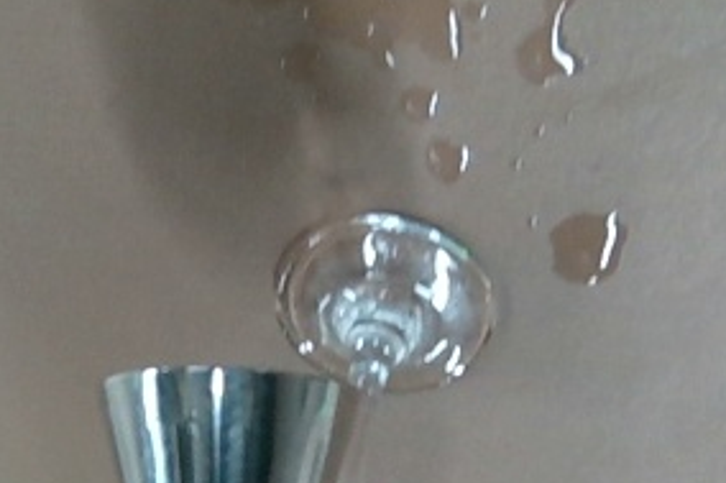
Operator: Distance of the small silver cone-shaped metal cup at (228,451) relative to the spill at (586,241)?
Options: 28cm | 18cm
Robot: 18cm
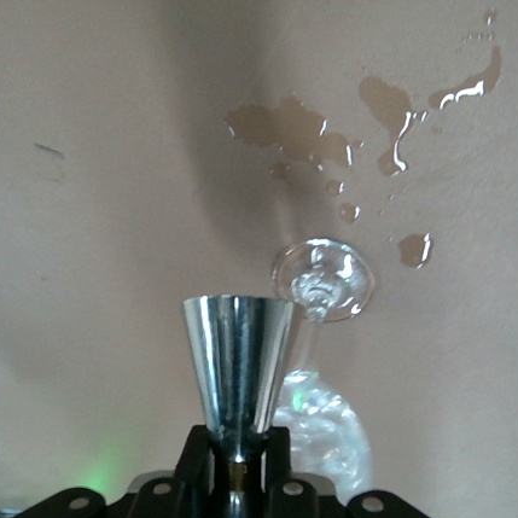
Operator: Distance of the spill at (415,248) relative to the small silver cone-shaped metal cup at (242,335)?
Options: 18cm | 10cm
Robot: 18cm
